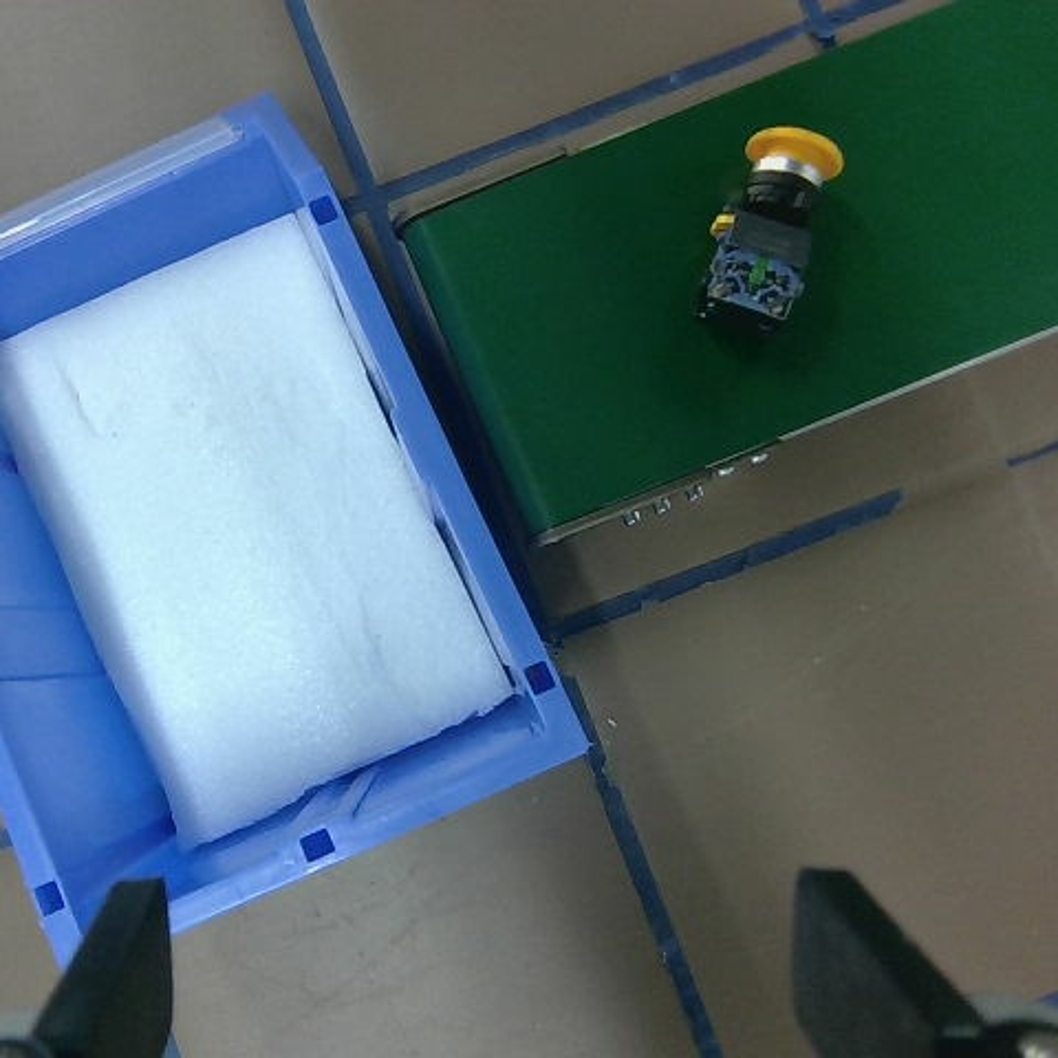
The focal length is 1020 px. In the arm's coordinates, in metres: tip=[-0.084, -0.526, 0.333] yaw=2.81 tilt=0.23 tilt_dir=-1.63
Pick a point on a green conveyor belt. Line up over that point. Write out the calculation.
Green conveyor belt: pixel (953, 230)
Spot straight below the gripper: (467, 758)
Gap right in the picture ≈ 0.210 m
Gap up in the picture ≈ 0.212 m
Picture right, in the arm's axes = (cos(yaw), sin(yaw)) = (cos(2.81), sin(2.81)) = (-0.946, 0.326)
Picture up, in the arm's axes = (-sin(yaw), cos(yaw)) = (-0.326, -0.946)
Move = gap right * picture right + gap up * picture up = 0.210 * (-0.946, 0.326) + 0.212 * (-0.326, -0.946) = (-0.268, -0.132) m
Target = tip + move = (-0.084, -0.526) + (-0.268, -0.132) = (-0.352, -0.658) m
Distance to move = sqrt((-0.268)^2 + (-0.132)^2) = 0.299 m
Lined up before the move (within 0.02 m)? 0.299 >= 0.02, so no
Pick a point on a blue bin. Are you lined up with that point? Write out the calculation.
Blue bin: pixel (76, 787)
Spot straight below the gripper: (467, 758)
Gap right in the picture ≈ -0.153 m
Gap up in the picture ≈ -0.013 m
Picture right, in the arm's axes = (cos(yaw), sin(yaw)) = (cos(2.81), sin(2.81)) = (-0.946, 0.326)
Picture up, in the arm's axes = (-sin(yaw), cos(yaw)) = (-0.326, -0.946)
Move = gap right * picture right + gap up * picture up = -0.153 * (-0.946, 0.326) + (-0.013) * (-0.326, -0.946) = (0.149, -0.038) m
Target = tip + move = (-0.084, -0.526) + (0.149, -0.038) = (0.065, -0.564) m
Distance to move = sqrt(0.149^2 + (-0.038)^2) = 0.154 m
Lined up (within 0.02 m)? 0.154 >= 0.02, so no
